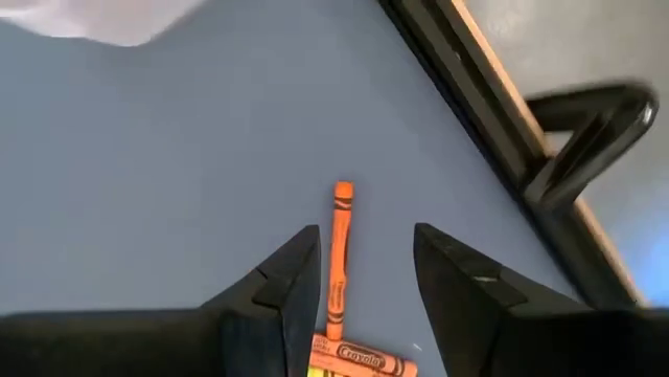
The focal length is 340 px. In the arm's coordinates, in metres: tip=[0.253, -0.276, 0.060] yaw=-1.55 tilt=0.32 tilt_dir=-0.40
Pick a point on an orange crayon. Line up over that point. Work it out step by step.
Orange crayon: pixel (338, 246)
Spot straight below the gripper: (338, 212)
Offset right in the image ≈ 0.000 m
Offset up in the image ≈ -0.017 m
Image right, in the arm's axes = (cos(yaw), sin(yaw)) = (cos(-1.55), sin(-1.55)) = (0.021, -1.000)
Image up, in the arm's axes = (-sin(yaw), cos(yaw)) = (1.000, 0.021)
Move = offset right × image right + offset up × image up = 0.000 × (0.021, -1.000) + (-0.017) × (1.000, 0.021) = (-0.017, 0.000) m
Goal = tip + move = (0.253, -0.276) + (-0.017, 0.000) = (0.236, -0.276) m
Distance to move = √((-0.017)² + 0.000²) = 0.017 m
Already lined up (within 0.02 m)? 0.017 < 0.02, so yes
